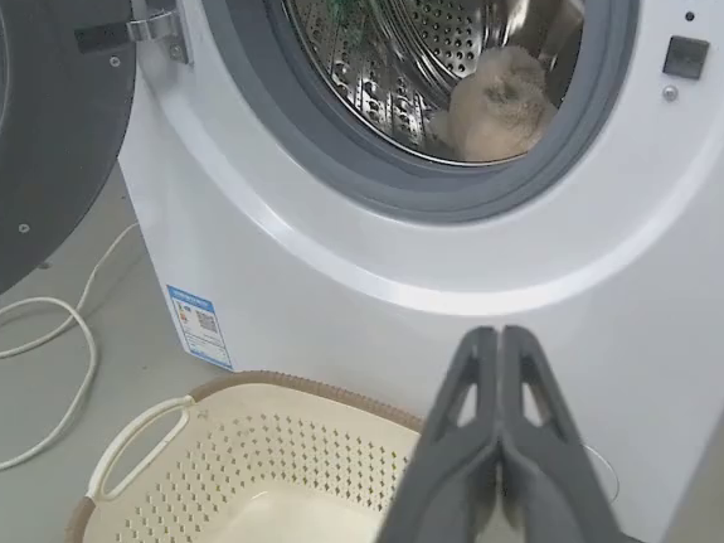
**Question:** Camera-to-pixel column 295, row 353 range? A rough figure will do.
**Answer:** Approximately 0.70 m

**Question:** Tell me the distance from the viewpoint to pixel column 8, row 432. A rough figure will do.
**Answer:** Approximately 0.80 m

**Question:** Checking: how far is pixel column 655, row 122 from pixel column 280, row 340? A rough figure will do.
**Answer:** Approximately 0.46 m

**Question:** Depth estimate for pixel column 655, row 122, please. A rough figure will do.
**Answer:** Approximately 0.37 m

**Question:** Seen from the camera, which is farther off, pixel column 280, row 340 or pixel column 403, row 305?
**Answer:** Pixel column 280, row 340

